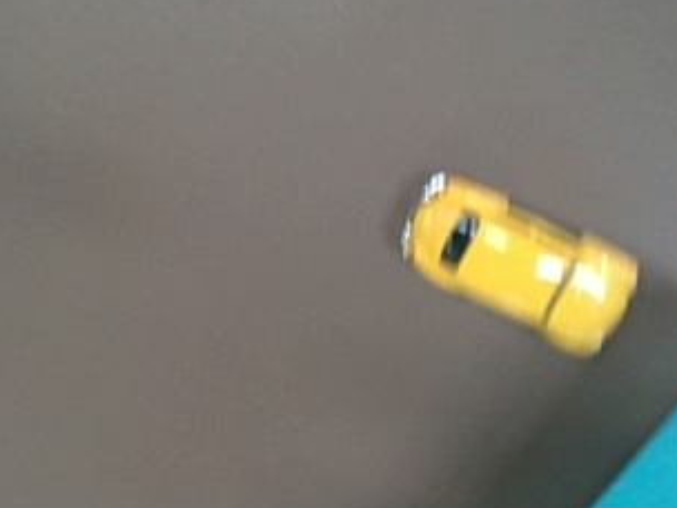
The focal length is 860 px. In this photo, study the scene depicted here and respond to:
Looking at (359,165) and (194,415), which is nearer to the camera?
(359,165)

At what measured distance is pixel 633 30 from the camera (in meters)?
0.39

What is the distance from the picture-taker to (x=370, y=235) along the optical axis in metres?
0.41

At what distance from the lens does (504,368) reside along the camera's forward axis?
42.3 centimetres

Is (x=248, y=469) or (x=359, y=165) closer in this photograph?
(x=359, y=165)

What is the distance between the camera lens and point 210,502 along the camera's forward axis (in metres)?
0.44

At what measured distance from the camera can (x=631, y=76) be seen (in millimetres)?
394

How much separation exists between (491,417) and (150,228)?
0.630ft

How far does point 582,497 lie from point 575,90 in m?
0.20

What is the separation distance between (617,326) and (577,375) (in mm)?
31

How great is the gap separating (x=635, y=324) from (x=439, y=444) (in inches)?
4.41

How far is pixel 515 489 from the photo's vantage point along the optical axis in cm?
43.3

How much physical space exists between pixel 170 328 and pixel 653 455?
24.2 cm

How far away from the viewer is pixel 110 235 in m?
0.42

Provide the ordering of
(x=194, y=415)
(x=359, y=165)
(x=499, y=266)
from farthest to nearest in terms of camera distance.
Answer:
(x=194, y=415)
(x=359, y=165)
(x=499, y=266)

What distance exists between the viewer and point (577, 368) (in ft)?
1.38

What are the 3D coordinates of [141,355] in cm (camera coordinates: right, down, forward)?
(-9.9, 5.1, 43.0)

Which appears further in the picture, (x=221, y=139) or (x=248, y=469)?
(x=248, y=469)

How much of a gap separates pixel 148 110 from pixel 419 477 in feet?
0.74

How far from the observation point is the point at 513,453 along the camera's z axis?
1.411 ft

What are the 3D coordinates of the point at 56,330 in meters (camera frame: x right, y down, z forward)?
(-0.142, 0.039, 0.430)

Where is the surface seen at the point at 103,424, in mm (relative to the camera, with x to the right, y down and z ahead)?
(-122, 88, 438)

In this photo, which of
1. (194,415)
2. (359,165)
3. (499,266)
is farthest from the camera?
(194,415)
